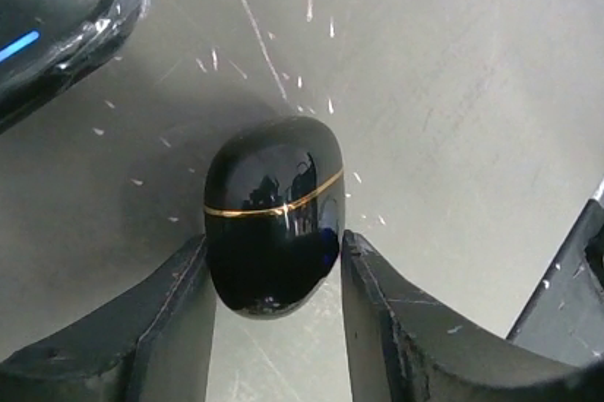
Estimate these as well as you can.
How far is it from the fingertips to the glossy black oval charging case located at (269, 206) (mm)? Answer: 31 mm.
